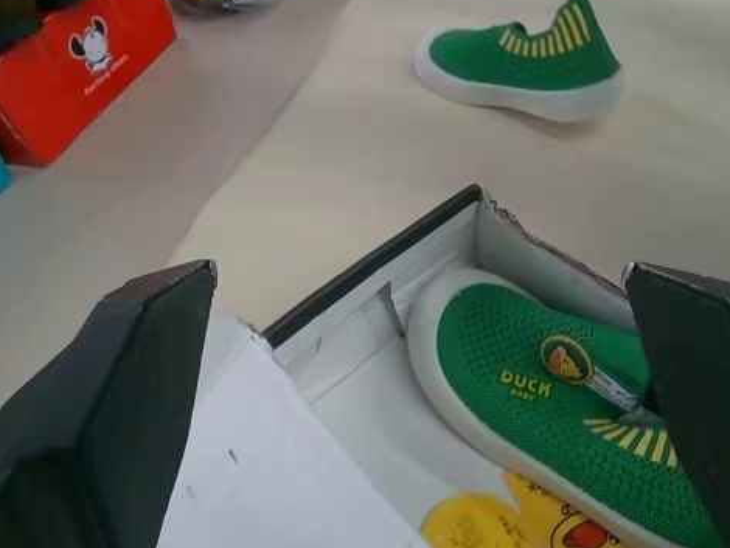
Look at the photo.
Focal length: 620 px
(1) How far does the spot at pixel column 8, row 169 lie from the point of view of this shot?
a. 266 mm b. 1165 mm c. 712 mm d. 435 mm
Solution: d
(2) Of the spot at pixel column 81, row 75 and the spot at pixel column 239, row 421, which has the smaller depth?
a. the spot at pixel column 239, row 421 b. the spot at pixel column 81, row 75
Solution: a
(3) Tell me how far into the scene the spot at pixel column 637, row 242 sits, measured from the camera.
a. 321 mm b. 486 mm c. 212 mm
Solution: a
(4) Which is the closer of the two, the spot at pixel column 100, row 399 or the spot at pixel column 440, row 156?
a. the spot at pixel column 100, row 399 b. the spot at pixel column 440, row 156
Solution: a
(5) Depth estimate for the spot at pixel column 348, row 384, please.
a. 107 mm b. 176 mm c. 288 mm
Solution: c
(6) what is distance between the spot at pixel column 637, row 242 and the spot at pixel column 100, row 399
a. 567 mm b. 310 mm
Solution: b
